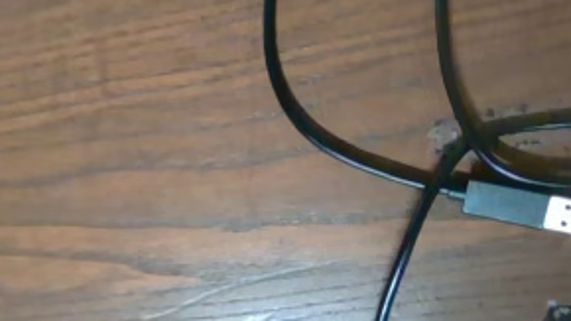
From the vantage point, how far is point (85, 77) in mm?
269

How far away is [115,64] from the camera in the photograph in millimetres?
267

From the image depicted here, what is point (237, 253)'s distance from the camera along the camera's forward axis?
0.866 feet

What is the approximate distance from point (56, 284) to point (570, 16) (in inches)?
9.15

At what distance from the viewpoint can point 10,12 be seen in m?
0.273

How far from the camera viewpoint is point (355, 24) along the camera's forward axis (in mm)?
250

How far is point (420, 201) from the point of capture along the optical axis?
0.250 m

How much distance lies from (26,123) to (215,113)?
0.292 feet

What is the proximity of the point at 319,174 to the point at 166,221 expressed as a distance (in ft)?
0.223

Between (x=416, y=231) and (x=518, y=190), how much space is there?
38 millimetres

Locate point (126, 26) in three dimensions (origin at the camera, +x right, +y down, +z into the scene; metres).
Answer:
(-0.068, -0.057, 0.265)

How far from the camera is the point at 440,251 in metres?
0.251

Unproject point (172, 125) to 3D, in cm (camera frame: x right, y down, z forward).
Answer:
(-4.8, -1.5, 26.4)

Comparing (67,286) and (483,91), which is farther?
(67,286)

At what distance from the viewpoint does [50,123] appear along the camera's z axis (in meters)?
0.274

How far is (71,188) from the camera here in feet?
0.900

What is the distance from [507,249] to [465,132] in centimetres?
4.5

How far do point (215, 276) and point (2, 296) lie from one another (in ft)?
0.345

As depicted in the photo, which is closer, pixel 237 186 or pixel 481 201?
pixel 481 201

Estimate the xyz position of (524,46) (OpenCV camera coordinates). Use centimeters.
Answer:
(8.4, -4.1, 24.1)
